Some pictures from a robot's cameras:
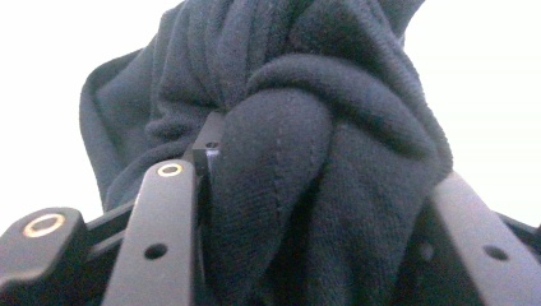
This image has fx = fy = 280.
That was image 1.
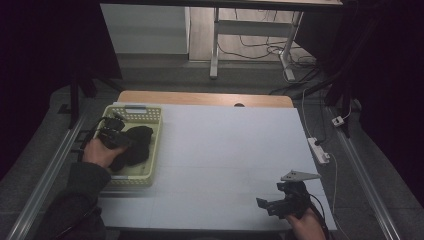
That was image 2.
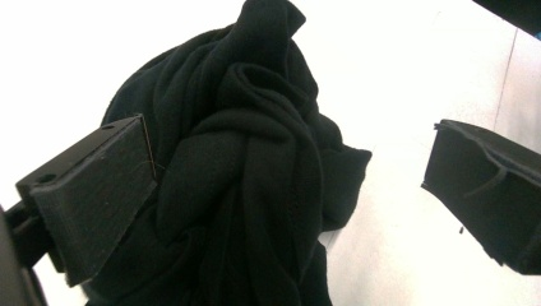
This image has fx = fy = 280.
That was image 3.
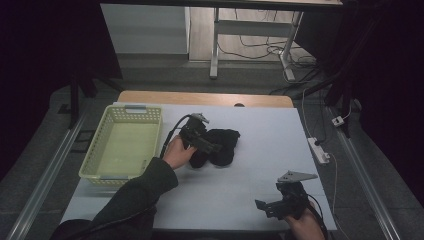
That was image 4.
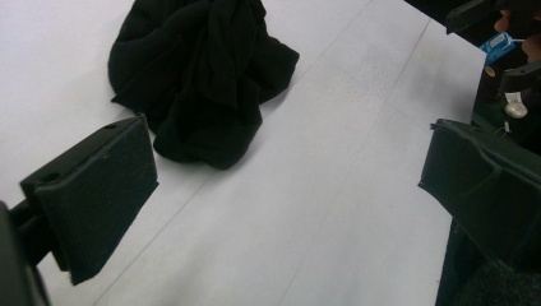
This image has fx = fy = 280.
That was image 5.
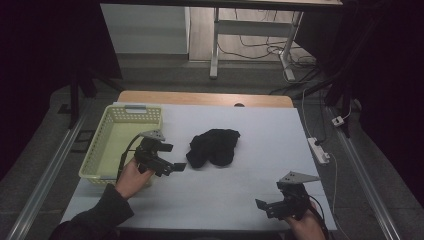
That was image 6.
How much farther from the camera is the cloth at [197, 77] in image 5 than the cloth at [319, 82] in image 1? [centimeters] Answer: 12.8
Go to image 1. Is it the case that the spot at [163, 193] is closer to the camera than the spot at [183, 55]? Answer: Yes
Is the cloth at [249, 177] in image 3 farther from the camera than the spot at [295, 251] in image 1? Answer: Yes
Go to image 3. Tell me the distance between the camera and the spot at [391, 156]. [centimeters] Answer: 21.3
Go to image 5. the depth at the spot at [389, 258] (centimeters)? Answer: 22.5
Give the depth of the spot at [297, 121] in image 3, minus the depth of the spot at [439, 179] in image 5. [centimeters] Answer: 2.2
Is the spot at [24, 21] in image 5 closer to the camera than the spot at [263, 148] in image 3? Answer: No
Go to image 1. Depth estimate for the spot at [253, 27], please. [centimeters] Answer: 7.4
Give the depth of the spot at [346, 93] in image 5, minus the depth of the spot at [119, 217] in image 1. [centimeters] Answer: 23.9
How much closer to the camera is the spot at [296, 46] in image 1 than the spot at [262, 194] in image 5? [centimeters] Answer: 15.0
